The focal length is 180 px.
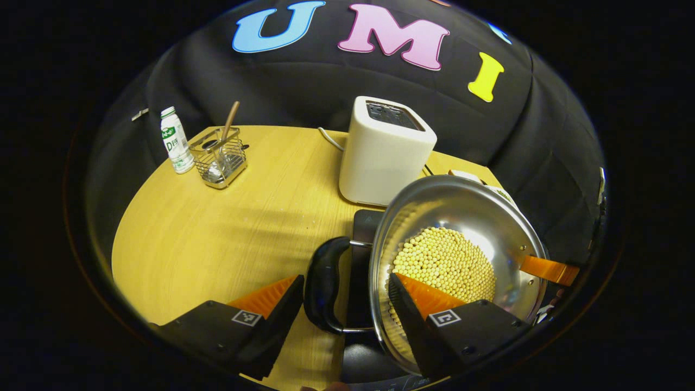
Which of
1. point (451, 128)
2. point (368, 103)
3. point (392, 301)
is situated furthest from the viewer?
point (451, 128)

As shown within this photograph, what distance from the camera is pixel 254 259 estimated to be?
8.31 inches

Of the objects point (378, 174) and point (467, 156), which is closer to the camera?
point (378, 174)

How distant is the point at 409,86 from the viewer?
46.1cm

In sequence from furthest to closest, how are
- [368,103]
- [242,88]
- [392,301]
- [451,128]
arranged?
[451,128], [242,88], [368,103], [392,301]

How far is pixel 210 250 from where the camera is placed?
197mm

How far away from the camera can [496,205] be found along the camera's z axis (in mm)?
196

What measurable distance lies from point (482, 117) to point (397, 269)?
30.69 inches

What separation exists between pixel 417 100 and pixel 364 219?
1.815 feet

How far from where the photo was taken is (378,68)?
0.42 metres

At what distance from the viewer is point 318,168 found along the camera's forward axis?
38.0 cm

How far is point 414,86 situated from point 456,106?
196mm

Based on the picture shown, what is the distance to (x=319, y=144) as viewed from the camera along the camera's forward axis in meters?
0.46

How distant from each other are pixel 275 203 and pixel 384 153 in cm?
20.5

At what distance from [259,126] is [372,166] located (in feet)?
1.58

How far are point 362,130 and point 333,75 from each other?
44.9cm

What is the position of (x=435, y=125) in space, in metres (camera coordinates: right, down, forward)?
(0.332, -0.329, 0.579)

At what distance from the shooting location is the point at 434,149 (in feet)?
2.17

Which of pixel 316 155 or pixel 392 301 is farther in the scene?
pixel 316 155

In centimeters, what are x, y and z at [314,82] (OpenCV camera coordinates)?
(-12.4, -44.9, 45.9)

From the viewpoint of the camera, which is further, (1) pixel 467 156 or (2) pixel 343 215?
(1) pixel 467 156

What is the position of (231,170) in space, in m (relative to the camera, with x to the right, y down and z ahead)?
(-0.242, -0.065, 0.291)

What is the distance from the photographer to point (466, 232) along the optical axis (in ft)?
0.73
